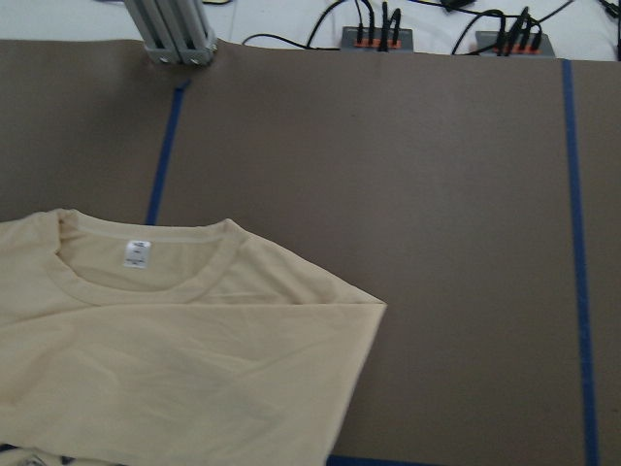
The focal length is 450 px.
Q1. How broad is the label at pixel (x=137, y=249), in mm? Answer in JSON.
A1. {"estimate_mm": 23}

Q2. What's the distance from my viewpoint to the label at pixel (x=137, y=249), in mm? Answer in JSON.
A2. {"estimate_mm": 420}

